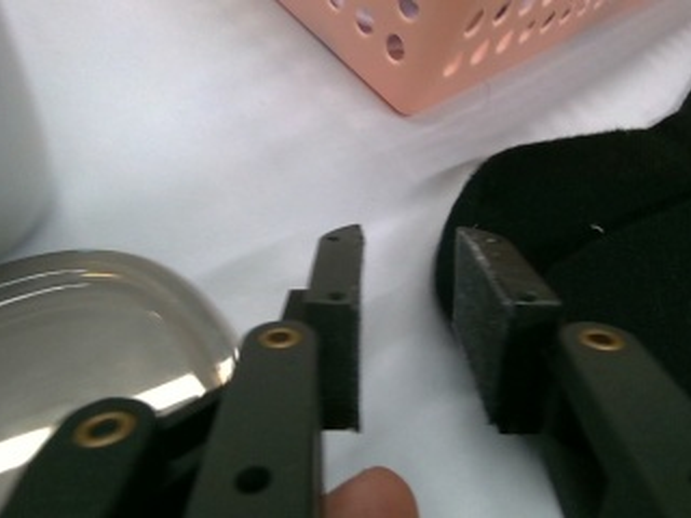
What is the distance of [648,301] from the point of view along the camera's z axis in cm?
13.8

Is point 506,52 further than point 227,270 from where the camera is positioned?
Yes

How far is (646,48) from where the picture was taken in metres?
0.235

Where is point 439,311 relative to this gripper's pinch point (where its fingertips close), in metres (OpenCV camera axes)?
(0.013, 0.008, 0.020)

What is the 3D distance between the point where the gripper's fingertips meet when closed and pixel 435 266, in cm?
3.0

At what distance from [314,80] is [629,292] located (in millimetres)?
126

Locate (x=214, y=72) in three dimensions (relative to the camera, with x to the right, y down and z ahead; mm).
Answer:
(-45, -64, 162)

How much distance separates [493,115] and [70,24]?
15.3 cm

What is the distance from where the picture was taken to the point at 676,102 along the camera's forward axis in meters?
0.215

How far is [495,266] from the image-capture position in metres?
0.084

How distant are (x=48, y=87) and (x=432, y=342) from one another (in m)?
0.137

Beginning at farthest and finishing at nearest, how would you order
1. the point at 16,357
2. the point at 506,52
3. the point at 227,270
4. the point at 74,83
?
1. the point at 506,52
2. the point at 74,83
3. the point at 227,270
4. the point at 16,357

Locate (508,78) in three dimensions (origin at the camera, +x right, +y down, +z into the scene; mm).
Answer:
(69, -76, 195)

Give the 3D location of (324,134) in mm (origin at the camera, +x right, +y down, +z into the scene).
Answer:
(-7, -42, 158)

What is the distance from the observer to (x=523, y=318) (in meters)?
0.072

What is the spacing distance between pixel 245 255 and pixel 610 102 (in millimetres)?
176

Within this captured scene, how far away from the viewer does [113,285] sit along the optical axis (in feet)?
0.375

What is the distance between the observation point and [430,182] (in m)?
0.157

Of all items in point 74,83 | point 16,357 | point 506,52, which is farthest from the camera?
point 506,52

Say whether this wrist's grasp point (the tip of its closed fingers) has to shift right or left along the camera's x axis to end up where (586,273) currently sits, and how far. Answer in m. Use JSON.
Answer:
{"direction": "right", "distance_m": 0.058}

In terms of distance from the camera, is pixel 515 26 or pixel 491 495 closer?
pixel 491 495

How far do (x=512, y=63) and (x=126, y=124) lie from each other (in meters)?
0.150

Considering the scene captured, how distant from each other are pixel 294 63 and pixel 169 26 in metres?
0.046

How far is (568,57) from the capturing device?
0.702 feet

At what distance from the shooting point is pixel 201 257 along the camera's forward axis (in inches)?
4.99

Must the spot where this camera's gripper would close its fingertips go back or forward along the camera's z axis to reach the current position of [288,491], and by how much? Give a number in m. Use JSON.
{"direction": "back", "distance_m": 0.066}

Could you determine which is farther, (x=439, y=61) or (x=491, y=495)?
(x=439, y=61)
